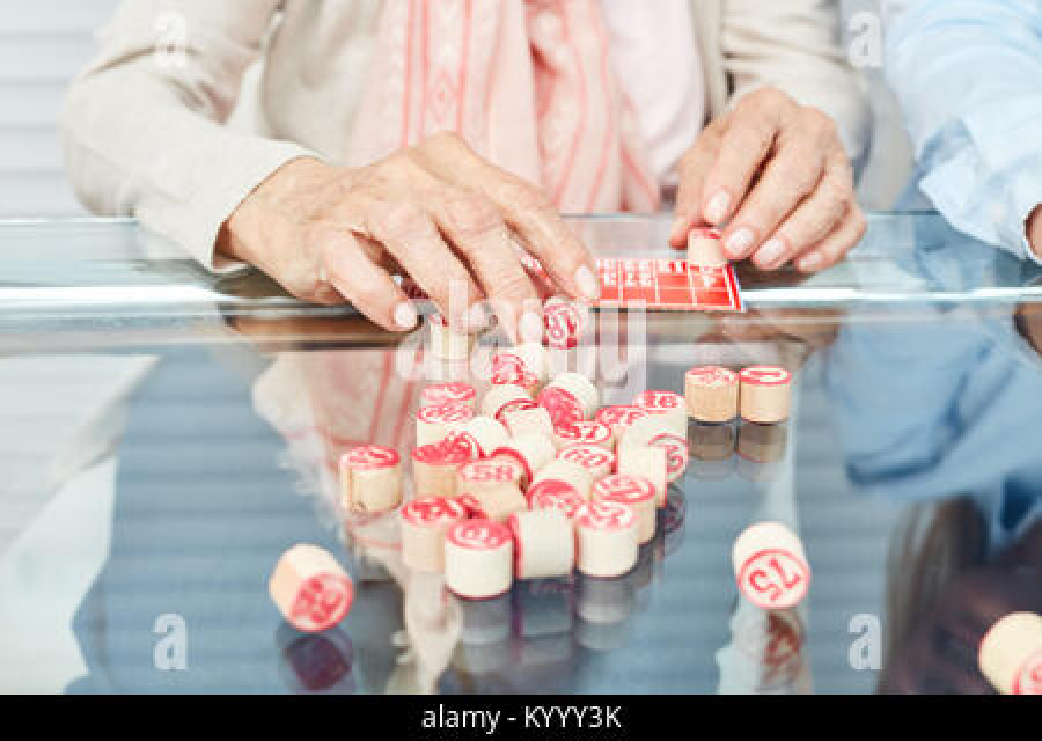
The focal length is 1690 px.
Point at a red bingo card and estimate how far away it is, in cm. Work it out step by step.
Position in the image: (663, 283)
Endpoints: (526, 265), (739, 292)
Apparent span = sqrt((739 - 526)**2 + (292 - 265)**2) = 215 px
Actual span ~ 10.1 cm
Distance = focal length * actual span / apparent span = 1690 * 10.1 / 215 = 79.4 cm
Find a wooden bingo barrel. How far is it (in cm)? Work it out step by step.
Position in the image: (311, 589)
Endpoints: (285, 552), (334, 624)
Apparent span = sqrt((334 - 285)**2 + (624 - 552)**2) = 87 px
Actual span ~ 2.9 cm
Distance = focal length * actual span / apparent span = 1690 * 2.9 / 87 = 56.3 cm
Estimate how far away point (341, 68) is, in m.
0.983
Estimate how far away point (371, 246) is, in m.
0.758
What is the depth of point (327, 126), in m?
1.005
